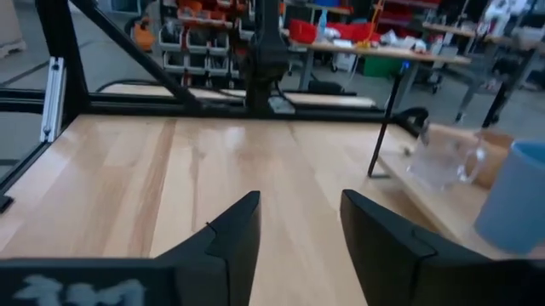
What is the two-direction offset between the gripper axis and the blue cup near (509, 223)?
You'd move 237 millimeters to the right and 113 millimeters down.
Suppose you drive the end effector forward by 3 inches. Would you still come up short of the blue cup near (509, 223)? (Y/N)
Y
